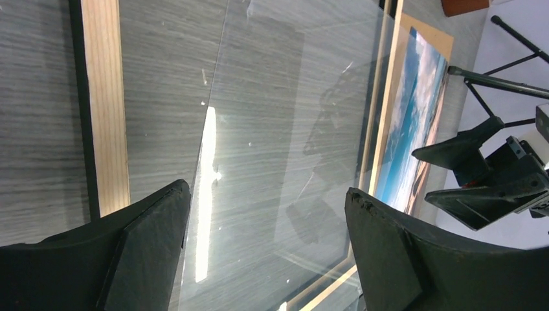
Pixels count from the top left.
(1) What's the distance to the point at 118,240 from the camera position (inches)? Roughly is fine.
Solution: Depth: 3 inches.
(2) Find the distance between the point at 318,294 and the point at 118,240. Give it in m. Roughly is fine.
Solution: That's roughly 0.32 metres.
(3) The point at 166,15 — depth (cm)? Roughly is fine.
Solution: 16 centimetres.
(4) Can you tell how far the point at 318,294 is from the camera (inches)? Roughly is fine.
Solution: Estimated at 14 inches.
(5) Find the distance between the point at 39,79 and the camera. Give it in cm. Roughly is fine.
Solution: About 13 centimetres from the camera.
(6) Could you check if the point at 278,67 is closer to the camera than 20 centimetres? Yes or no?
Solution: No
